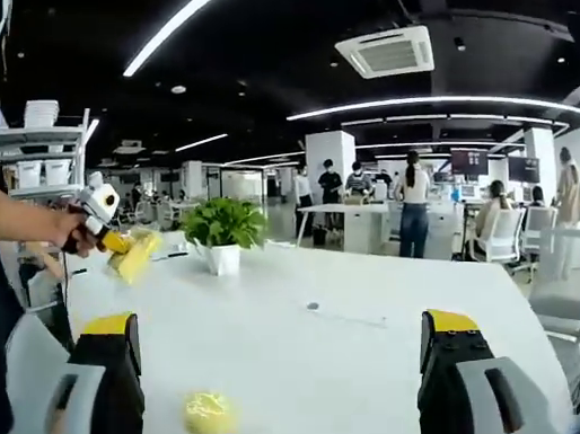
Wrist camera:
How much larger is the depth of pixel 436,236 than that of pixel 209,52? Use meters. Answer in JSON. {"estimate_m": 0.38}
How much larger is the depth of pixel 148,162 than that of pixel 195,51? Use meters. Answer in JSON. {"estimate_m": 2.81}
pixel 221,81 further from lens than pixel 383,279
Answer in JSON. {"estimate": true}
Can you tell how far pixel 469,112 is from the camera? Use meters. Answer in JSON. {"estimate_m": 3.24}
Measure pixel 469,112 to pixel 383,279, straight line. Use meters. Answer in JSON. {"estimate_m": 4.50}
